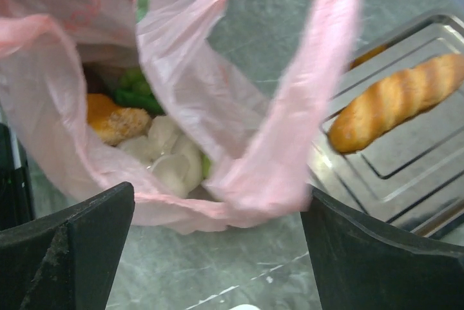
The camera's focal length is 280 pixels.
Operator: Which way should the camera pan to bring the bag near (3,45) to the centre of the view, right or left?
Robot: Left
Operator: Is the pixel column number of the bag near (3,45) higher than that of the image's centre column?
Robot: No
